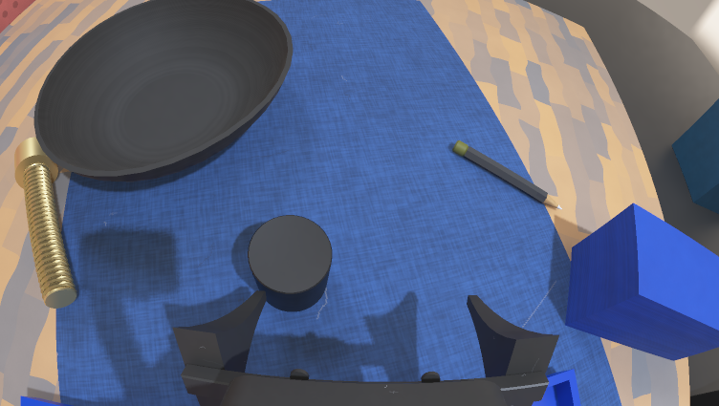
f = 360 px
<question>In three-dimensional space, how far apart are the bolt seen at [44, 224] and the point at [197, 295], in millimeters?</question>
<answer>97 mm</answer>
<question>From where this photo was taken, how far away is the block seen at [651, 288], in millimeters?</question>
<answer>130 mm</answer>
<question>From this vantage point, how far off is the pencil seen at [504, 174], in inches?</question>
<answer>8.6 in</answer>
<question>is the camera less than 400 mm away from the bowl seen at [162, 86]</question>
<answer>yes</answer>
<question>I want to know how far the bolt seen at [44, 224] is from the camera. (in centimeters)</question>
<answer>13.9 cm</answer>
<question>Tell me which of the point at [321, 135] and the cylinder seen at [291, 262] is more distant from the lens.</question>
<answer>the point at [321, 135]</answer>
